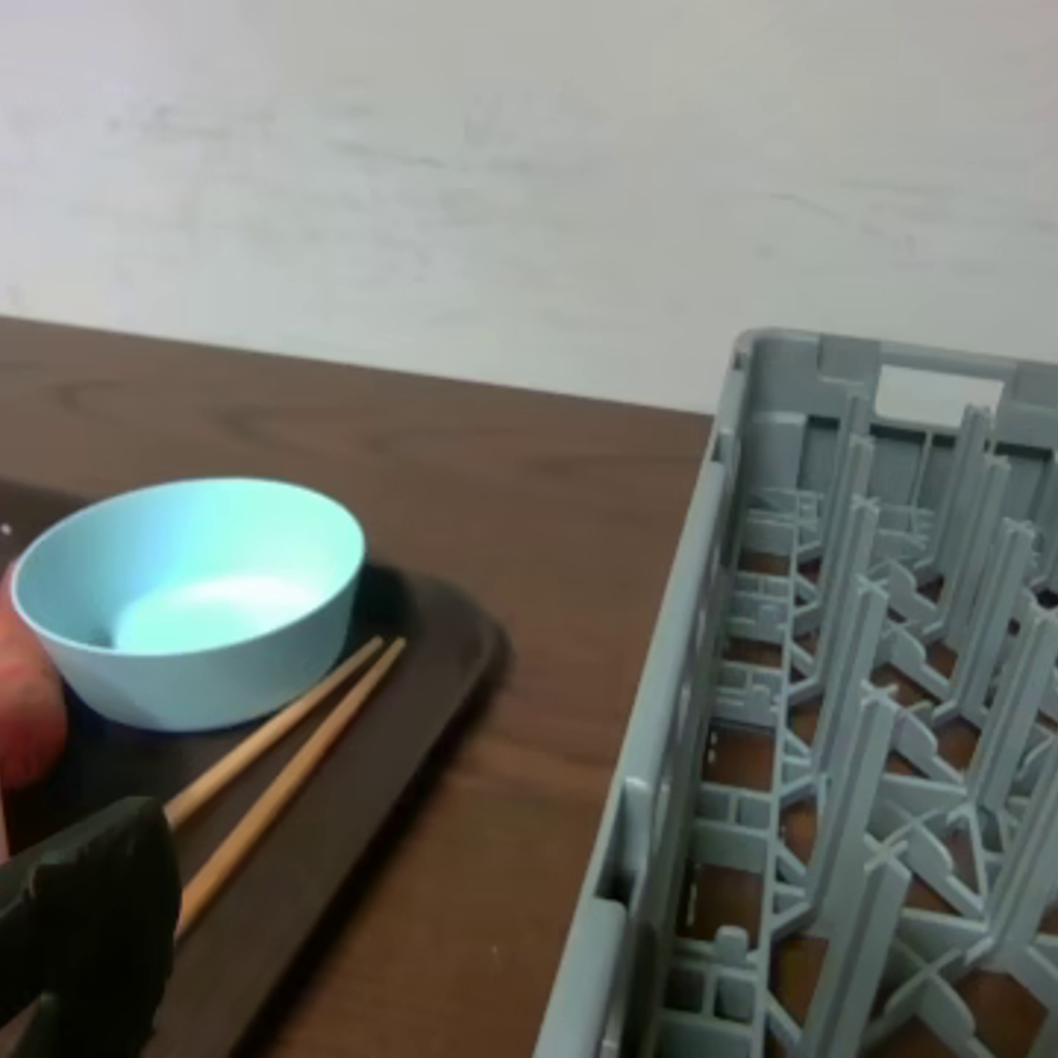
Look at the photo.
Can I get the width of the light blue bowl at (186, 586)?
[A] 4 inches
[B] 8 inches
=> A
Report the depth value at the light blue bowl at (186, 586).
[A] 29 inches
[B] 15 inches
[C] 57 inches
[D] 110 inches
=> B
